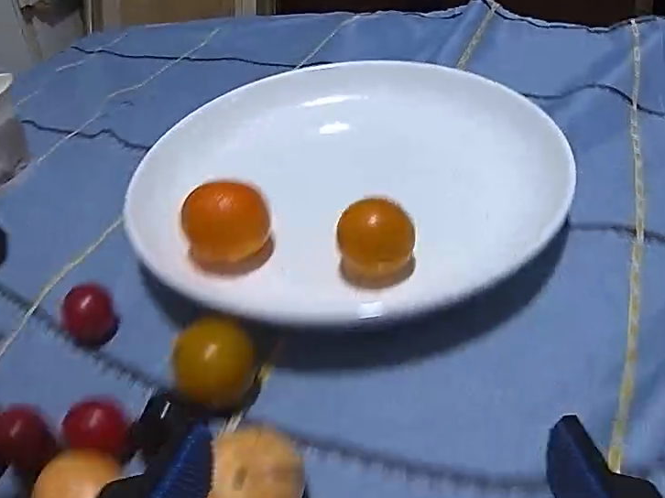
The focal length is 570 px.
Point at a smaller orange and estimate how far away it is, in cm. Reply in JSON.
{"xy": [375, 235], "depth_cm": 26.3}
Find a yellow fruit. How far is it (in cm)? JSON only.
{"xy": [214, 359], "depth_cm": 21.7}
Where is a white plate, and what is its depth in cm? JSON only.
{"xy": [471, 133], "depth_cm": 36.4}
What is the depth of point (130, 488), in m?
0.08
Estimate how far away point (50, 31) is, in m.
1.32
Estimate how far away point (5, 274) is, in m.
0.31
